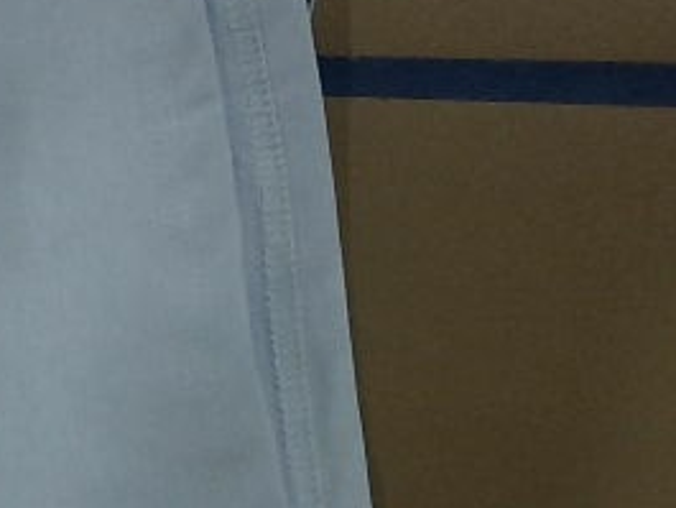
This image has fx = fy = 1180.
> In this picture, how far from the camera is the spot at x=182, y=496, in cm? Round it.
29
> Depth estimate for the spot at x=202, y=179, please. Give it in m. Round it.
0.28
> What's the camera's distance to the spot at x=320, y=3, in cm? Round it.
28
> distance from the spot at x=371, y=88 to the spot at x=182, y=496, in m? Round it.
0.11
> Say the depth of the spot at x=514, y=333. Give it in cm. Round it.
28
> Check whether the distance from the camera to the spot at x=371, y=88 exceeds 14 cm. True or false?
true
